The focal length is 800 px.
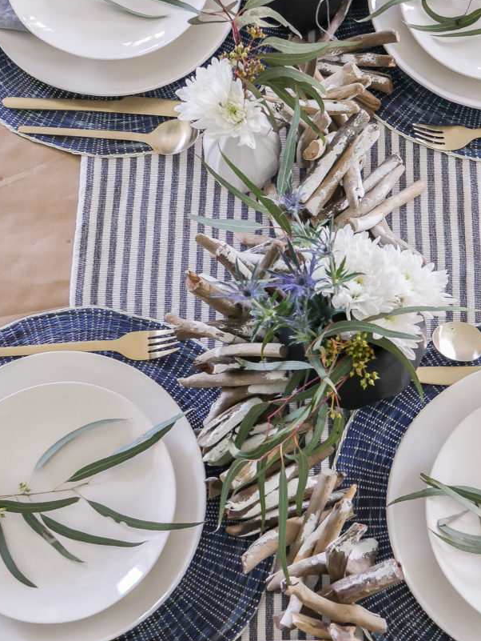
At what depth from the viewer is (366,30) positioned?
1.05 metres

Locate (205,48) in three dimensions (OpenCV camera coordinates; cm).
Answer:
(-4, -35, 103)

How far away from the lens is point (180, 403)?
0.94 m

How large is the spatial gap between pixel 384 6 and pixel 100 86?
0.37 m

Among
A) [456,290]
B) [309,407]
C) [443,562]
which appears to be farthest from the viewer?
[456,290]

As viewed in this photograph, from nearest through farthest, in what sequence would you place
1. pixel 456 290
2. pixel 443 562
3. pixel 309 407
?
pixel 309 407 → pixel 443 562 → pixel 456 290

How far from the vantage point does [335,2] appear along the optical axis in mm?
994

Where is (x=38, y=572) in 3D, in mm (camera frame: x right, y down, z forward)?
(-209, 262, 869)

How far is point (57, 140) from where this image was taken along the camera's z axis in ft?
3.44

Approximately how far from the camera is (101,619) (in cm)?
87

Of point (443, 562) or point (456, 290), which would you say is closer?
point (443, 562)

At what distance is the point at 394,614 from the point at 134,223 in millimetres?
554

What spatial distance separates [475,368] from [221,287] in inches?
13.1

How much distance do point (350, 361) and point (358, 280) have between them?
9cm

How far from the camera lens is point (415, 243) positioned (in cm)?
100

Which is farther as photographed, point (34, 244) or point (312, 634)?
point (34, 244)

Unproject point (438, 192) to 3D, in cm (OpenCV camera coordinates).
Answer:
(25, -16, 101)

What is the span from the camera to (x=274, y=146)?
35.9 inches

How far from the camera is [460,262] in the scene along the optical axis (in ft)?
3.27

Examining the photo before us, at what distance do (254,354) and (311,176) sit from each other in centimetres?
22

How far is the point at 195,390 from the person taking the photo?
0.94 metres

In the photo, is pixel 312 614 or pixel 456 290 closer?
pixel 312 614

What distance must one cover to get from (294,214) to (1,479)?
16.7 inches
